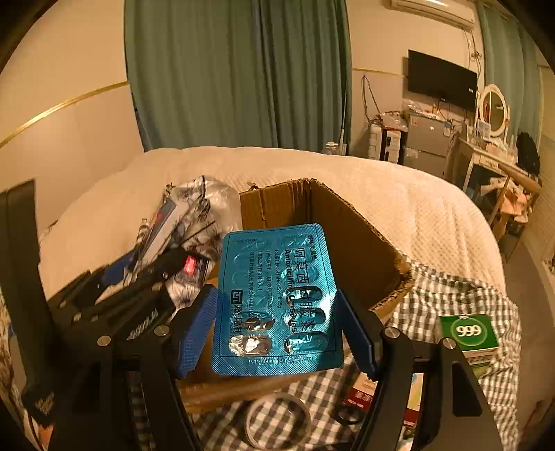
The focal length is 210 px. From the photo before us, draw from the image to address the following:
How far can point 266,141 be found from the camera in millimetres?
2223

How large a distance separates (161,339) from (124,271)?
0.129 meters

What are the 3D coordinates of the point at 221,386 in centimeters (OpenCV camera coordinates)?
(-4.1, 11.2, 12.3)

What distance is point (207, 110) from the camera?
1.309 m

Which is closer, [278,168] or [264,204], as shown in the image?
[264,204]

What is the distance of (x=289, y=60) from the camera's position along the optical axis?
5.512 feet

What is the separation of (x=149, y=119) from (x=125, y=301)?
1225 mm

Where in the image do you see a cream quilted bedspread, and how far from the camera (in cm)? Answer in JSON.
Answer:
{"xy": [399, 194], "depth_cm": 45.0}

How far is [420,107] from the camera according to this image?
1.388m

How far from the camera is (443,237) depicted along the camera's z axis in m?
0.351

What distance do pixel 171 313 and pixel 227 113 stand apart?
1781mm

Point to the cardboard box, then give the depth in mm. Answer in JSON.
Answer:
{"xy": [350, 243], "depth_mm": 268}

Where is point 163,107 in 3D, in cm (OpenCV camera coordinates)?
(-65.9, -72.6, 96.5)

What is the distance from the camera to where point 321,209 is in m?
0.320

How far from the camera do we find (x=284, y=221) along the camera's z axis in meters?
0.357

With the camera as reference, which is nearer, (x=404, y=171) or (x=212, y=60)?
(x=404, y=171)

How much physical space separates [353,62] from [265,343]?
229.5 centimetres

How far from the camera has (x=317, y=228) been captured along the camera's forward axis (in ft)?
0.470

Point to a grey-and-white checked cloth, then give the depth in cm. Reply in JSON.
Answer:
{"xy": [451, 312], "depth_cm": 26.4}

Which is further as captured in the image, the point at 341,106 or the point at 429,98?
the point at 341,106
